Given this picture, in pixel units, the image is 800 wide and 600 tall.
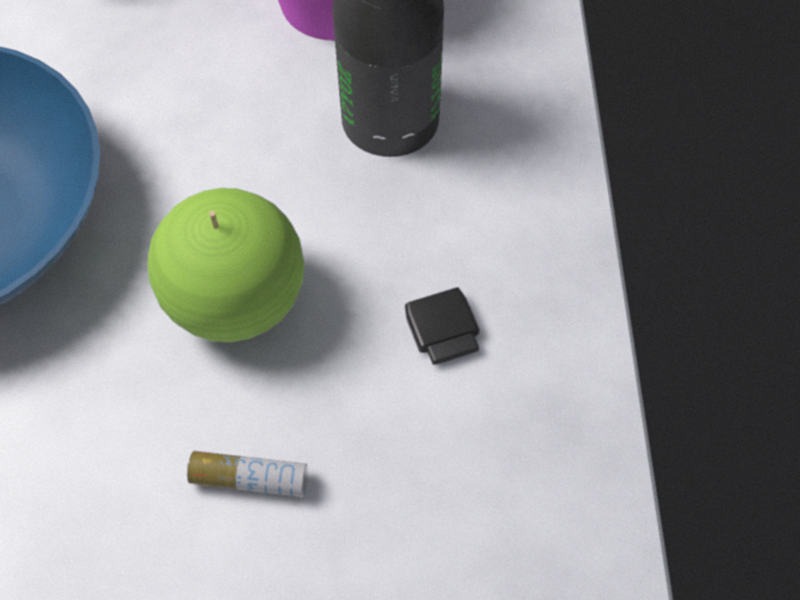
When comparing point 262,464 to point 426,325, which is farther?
point 426,325

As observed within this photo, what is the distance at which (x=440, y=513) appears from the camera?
1.517 ft

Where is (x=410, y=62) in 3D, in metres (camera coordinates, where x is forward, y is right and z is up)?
(0.493, 0.005, 0.108)

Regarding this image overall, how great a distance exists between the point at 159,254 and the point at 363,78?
127mm

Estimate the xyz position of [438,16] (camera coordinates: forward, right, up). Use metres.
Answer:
(0.489, 0.017, 0.128)

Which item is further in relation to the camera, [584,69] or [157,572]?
[584,69]

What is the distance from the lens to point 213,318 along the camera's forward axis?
460 mm

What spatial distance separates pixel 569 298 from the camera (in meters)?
0.513

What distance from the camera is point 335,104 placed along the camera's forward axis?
56.9 cm

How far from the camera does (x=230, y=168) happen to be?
55.0cm

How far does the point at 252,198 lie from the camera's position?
1.550 feet

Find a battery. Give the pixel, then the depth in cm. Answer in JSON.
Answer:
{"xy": [247, 473], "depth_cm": 45.7}

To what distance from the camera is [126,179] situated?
547 millimetres

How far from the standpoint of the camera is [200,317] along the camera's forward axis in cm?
46.1

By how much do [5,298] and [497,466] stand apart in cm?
22.7

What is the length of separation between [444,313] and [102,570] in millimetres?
186

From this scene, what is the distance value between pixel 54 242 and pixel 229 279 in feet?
0.364

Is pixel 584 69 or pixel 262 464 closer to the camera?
pixel 262 464
